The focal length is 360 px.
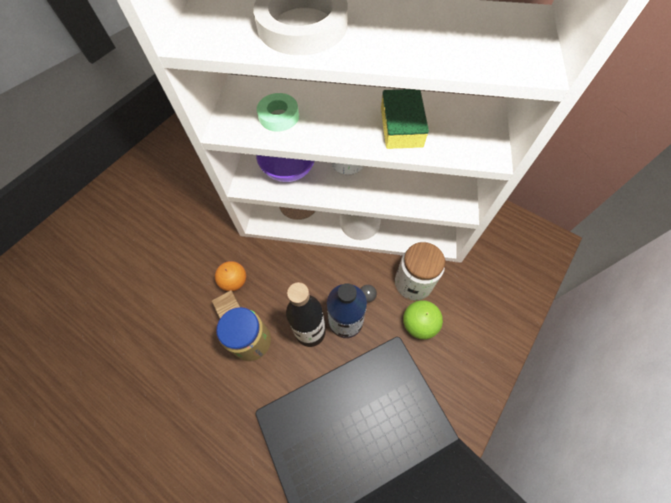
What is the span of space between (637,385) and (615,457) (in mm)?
110

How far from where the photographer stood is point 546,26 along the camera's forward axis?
437 millimetres

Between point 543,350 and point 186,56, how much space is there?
3.213ft

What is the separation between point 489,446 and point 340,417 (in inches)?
18.65

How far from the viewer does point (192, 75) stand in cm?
50.4

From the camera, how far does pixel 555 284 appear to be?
75.8 cm

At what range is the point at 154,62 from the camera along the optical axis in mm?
432

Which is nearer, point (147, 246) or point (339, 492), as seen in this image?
point (339, 492)

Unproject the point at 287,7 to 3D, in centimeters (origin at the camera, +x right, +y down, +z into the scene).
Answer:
(-6.1, -30.7, 45.5)

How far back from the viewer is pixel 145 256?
80.1cm

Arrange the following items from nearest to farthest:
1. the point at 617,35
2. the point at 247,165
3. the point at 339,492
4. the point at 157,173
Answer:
the point at 617,35
the point at 339,492
the point at 247,165
the point at 157,173

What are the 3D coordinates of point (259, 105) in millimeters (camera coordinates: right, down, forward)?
(-117, -226, 558)

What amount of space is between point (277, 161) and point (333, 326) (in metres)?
0.34

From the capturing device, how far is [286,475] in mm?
604

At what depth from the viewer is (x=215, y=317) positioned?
0.74m

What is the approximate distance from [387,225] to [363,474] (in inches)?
19.00

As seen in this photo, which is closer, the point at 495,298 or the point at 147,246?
the point at 495,298

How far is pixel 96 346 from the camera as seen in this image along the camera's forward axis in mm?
716

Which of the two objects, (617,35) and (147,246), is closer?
(617,35)

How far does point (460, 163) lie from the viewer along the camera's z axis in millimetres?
526

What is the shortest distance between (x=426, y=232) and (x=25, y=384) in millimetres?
849

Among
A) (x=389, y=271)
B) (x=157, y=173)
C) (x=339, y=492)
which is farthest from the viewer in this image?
(x=157, y=173)

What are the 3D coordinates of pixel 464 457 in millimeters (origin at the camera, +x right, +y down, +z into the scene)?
(206, 330, 580)
